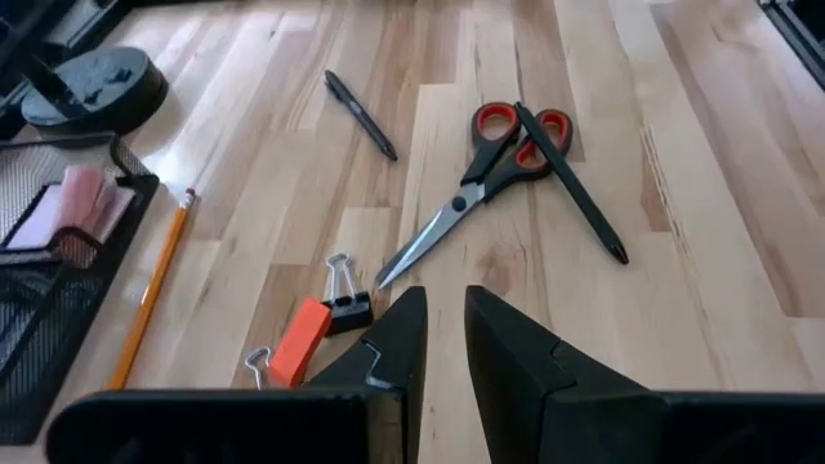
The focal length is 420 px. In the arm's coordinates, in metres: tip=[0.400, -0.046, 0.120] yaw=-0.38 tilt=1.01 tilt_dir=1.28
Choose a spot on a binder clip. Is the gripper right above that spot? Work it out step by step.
Binder clip: at (351, 307)
Going straight down, the gripper lands at: (470, 431)
Error right in the image: about -0.066 m
Error up in the image: about 0.068 m
Image right, in the arm's axes = (cos(yaw), sin(yaw)) = (cos(-0.38), sin(-0.38)) = (0.929, -0.371)
Image up, in the arm's axes = (-sin(yaw), cos(yaw)) = (0.371, 0.929)
Move = error right * image right + error up * image up = -0.066 * (0.929, -0.371) + 0.068 * (0.371, 0.929) = (-0.036, 0.088) m
Target = tip + move = (0.400, -0.046) + (-0.036, 0.088) = (0.364, 0.042) m
Length of the move = sqrt((-0.036)^2 + 0.088^2) = 0.095 m
Lined up (within 0.02 m)? 0.095 >= 0.02, so no
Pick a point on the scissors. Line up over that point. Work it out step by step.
Scissors: at (491, 175)
Going straight down, the gripper lands at: (470, 431)
Error right in the image: about 0.029 m
Error up in the image: about 0.168 m
Image right, in the arm's axes = (cos(yaw), sin(yaw)) = (cos(-0.38), sin(-0.38)) = (0.929, -0.371)
Image up, in the arm's axes = (-sin(yaw), cos(yaw)) = (0.371, 0.929)
Move = error right * image right + error up * image up = 0.029 * (0.929, -0.371) + 0.168 * (0.371, 0.929) = (0.089, 0.145) m
Target = tip + move = (0.400, -0.046) + (0.089, 0.145) = (0.489, 0.099) m
Length of the move = sqrt(0.089^2 + 0.145^2) = 0.170 m
Lined up already (within 0.02 m)? 0.170 >= 0.02, so no
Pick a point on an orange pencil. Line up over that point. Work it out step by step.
Orange pencil: at (156, 282)
Going straight down, the gripper lands at: (470, 431)
Error right in the image: about -0.211 m
Error up in the image: about 0.099 m
Image right, in the arm's axes = (cos(yaw), sin(yaw)) = (cos(-0.38), sin(-0.38)) = (0.929, -0.371)
Image up, in the arm's axes = (-sin(yaw), cos(yaw)) = (0.371, 0.929)
Move = error right * image right + error up * image up = -0.211 * (0.929, -0.371) + 0.099 * (0.371, 0.929) = (-0.159, 0.170) m
Target = tip + move = (0.400, -0.046) + (-0.159, 0.170) = (0.241, 0.124) m
Length of the move = sqrt((-0.159)^2 + 0.170^2) = 0.233 m
Lined up already (within 0.02 m)? 0.233 >= 0.02, so no
